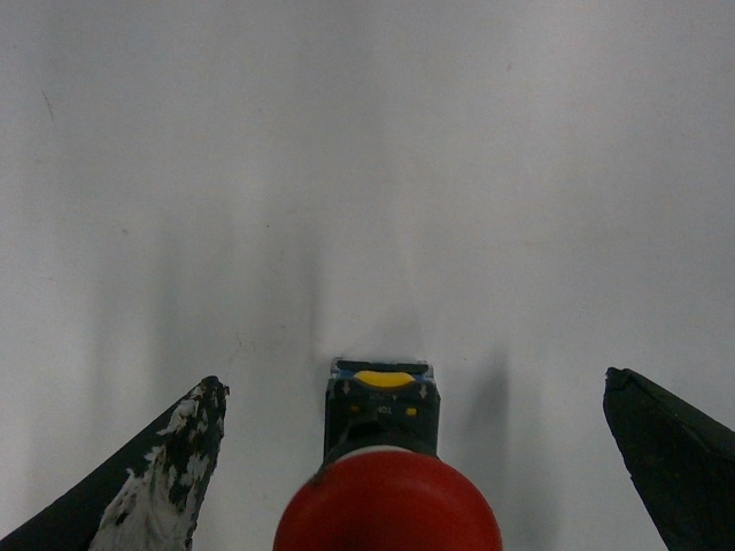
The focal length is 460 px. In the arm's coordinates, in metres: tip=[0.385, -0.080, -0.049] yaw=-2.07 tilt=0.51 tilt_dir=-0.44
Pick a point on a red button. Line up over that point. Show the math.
Red button: at (386, 511)
Spot straight below the gripper: (413, 363)
Gap right in the image ≈ -0.007 m
Gap up in the image ≈ -0.011 m
Image right, in the arm's axes = (cos(yaw), sin(yaw)) = (cos(-2.07), sin(-2.07)) = (-0.479, -0.878)
Image up, in the arm's axes = (-sin(yaw), cos(yaw)) = (0.878, -0.479)
Move = gap right * image right + gap up * image up = -0.007 * (-0.479, -0.878) + (-0.011) * (0.878, -0.479) = (-0.006, 0.011) m
Target = tip + move = (0.385, -0.080) + (-0.006, 0.011) = (0.379, -0.069) m
Distance to move = sqrt((-0.006)^2 + 0.011^2) = 0.013 m
Lined up to begin with (within 0.02 m)? 0.013 < 0.02, so yes
